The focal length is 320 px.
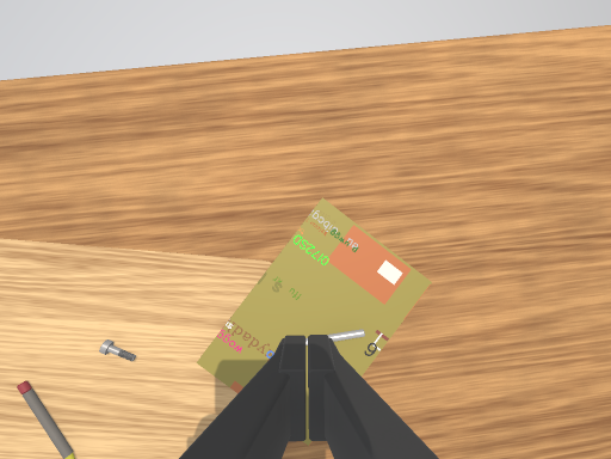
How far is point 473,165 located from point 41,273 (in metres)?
0.391

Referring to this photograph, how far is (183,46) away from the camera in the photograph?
1096mm

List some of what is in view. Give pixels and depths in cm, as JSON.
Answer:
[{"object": "book", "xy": [319, 299], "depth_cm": 27.6}, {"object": "pen", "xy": [45, 420], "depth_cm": 27.3}, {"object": "bolt", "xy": [116, 350], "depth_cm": 27.4}]

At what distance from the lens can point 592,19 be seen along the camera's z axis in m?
1.153

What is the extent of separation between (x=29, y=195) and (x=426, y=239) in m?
0.349

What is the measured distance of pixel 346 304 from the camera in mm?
277

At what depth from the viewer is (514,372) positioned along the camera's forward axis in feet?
0.974

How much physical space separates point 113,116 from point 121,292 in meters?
0.152

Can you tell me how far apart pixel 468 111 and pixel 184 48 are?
43.31 inches

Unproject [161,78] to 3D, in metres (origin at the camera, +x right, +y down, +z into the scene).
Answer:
(-0.125, -0.131, 0.282)

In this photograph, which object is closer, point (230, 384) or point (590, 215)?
point (230, 384)

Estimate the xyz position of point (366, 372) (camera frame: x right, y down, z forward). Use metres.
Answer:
(0.055, 0.128, 0.291)

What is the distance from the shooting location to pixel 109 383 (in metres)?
0.282

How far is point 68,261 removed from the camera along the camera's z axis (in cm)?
28.0

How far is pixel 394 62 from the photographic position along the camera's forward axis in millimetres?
290

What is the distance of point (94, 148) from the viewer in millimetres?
280
